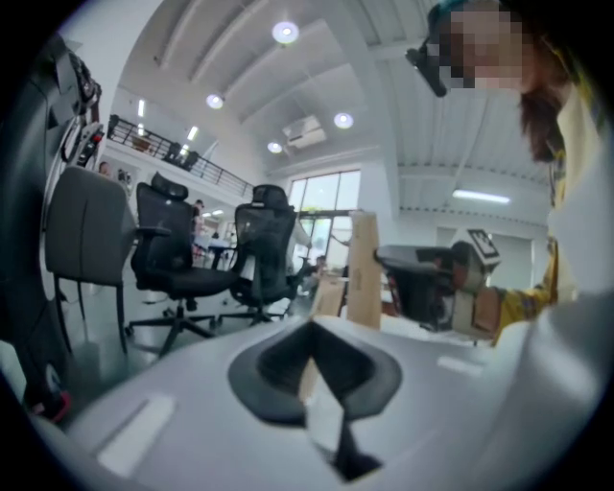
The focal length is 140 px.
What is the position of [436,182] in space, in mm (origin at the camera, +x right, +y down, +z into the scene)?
(2410, -1187, 2089)

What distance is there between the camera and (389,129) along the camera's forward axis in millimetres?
1247

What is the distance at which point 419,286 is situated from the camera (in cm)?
16.4

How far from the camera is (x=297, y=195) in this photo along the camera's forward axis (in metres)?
5.985

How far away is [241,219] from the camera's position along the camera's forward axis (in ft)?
3.204

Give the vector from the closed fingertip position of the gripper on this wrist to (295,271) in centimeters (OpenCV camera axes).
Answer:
(-11.5, 17.1, 108.0)

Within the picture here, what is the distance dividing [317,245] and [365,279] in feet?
16.148

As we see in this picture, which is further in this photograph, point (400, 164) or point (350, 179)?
point (350, 179)

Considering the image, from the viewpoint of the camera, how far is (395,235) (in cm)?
365.1

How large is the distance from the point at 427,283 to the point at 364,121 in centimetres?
533.5

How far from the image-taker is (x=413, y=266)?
0.156 m

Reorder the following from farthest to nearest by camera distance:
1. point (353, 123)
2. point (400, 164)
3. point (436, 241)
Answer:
point (353, 123) > point (436, 241) > point (400, 164)

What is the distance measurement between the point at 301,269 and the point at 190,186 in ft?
16.315

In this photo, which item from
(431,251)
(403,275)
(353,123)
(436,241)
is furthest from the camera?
(353,123)

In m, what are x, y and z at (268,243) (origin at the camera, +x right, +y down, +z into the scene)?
(-0.269, -0.013, 0.938)

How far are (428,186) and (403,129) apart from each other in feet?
4.999

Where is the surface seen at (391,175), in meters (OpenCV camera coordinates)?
(1.352, -1.144, 2.030)

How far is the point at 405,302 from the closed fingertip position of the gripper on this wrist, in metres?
0.145

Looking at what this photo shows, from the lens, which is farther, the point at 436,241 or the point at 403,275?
the point at 436,241

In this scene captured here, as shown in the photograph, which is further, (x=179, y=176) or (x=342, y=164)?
(x=342, y=164)

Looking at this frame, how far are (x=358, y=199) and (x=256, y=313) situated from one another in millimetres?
4308

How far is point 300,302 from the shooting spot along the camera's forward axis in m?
2.215

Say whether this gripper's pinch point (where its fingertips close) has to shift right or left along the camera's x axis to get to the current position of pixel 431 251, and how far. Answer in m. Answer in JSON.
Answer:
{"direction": "right", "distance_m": 0.145}

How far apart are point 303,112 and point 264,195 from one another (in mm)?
5085

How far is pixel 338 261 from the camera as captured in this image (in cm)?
453.5

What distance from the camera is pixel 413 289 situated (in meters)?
0.170

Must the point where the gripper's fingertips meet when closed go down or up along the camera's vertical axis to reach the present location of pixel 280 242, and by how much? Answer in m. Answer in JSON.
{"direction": "up", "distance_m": 0.073}
